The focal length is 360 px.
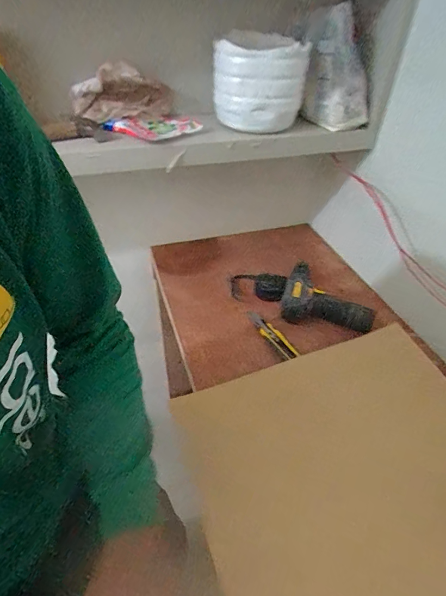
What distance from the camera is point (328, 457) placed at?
0.642 meters

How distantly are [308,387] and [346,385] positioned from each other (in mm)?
67

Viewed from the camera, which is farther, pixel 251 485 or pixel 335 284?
pixel 335 284

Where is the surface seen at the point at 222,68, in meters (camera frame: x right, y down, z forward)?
(-0.001, -0.401, 0.635)

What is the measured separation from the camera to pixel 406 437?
0.608 metres

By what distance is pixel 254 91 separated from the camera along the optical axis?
646 millimetres

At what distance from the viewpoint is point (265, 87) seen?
0.630 meters

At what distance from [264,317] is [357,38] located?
19.35 inches

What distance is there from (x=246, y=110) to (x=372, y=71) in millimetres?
217

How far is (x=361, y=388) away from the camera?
651 mm

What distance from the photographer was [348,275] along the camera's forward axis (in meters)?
0.903

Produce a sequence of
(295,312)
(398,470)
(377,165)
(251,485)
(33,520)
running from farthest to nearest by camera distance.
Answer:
(377,165) → (295,312) → (251,485) → (398,470) → (33,520)

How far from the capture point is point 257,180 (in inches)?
30.29

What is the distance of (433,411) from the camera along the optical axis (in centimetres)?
60.9

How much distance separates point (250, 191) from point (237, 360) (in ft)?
1.249

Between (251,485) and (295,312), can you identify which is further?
(295,312)

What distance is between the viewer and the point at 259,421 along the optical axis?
695 mm

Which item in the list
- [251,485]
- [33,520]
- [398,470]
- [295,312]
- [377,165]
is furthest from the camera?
[377,165]

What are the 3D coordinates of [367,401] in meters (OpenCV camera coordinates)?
(0.256, 0.182, 0.641)

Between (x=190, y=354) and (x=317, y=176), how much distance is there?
419 mm

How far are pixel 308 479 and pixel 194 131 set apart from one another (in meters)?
0.645

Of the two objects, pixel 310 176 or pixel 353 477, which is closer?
pixel 353 477

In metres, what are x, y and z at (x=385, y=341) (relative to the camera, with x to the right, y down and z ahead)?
(0.304, 0.081, 0.676)
